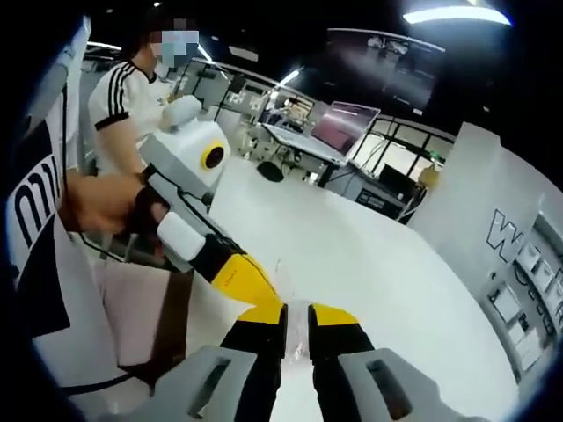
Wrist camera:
The spot at x=405, y=283 lies at roughly 37.6 cm from the camera.
The spot at x=166, y=178 has a depth from the camera of 11.5 cm.
Measured in 3D, the distance from the spot at x=204, y=133 to the spot at x=271, y=186 is 36.6 cm.
Relative to the camera, the spot at x=318, y=204 is deeper than the spot at x=250, y=322 by 46.6 cm.
The camera is separated from the spot at x=221, y=200 by 32.8 cm.
